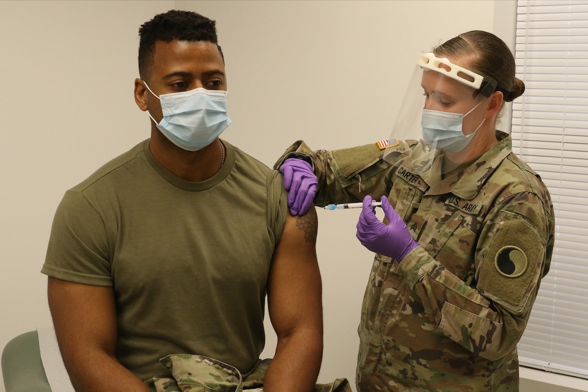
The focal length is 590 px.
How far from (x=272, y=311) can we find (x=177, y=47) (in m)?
0.74

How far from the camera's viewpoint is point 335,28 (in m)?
2.83

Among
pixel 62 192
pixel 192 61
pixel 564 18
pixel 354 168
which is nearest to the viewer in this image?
pixel 192 61

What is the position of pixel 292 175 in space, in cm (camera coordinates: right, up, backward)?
(-1, 6, -176)

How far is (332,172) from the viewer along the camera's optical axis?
2021 mm

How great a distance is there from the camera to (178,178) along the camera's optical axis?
1.56 m

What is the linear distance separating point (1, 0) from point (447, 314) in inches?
85.8

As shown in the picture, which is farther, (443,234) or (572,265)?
(572,265)

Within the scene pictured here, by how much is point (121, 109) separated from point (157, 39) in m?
1.65

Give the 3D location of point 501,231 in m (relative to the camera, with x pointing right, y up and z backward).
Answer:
(0.53, -0.09, -1.51)

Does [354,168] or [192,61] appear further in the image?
[354,168]

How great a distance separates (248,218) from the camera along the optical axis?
1.58 meters

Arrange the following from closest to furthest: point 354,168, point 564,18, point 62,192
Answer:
point 354,168, point 564,18, point 62,192

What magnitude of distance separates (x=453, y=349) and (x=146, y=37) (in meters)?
1.20

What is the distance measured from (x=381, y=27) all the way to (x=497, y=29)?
0.51 m

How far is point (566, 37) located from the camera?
7.77 ft

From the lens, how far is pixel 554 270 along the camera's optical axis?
8.14 ft

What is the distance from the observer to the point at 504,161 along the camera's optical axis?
65.2 inches

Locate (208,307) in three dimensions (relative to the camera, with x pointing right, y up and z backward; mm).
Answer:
(-221, -290, -1529)

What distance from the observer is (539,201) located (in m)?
1.54

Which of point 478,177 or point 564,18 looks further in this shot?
point 564,18

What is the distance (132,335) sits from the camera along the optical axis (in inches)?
59.8

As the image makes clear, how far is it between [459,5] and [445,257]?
1.30m
